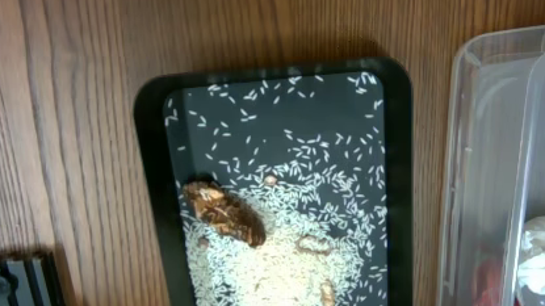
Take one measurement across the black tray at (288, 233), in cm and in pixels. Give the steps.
Real size ~ 20.6 cm
Edge pixels: (160, 245), (411, 223)
Size in pixels = sqrt((411 - 160)**2 + (245 - 223)**2) = 252 px
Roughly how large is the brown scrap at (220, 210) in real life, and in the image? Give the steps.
Real size ~ 7.5 cm
Edge pixels: (184, 186), (264, 239)
Size in pixels = sqrt((264 - 184)**2 + (239 - 186)**2) = 96 px
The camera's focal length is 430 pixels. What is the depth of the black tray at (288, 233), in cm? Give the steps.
Depth = focal length * real size / size in pixels = 430 * 20.6 / 252 = 35.2 cm
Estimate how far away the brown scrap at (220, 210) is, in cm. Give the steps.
Depth = focal length * real size / size in pixels = 430 * 7.5 / 96 = 33.6 cm
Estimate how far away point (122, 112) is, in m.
0.315
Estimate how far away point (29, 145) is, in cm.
31.9
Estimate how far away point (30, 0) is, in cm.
28.9
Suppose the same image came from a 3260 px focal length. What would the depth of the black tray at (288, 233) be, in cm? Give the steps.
Depth = focal length * real size / size in pixels = 3260 * 20.6 / 252 = 266.5 cm
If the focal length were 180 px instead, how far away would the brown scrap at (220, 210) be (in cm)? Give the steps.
Depth = focal length * real size / size in pixels = 180 * 7.5 / 96 = 14.1 cm
